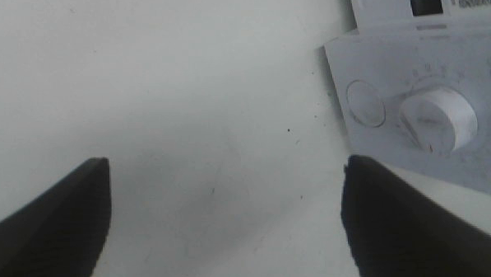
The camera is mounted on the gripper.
What's the sideways correction so the jaws line up with the dial near [437, 120]?
4.5 in right
how far forward along the gripper's pointing direction is the dial near [437, 120] relative to the finger tips
About 3.7 in
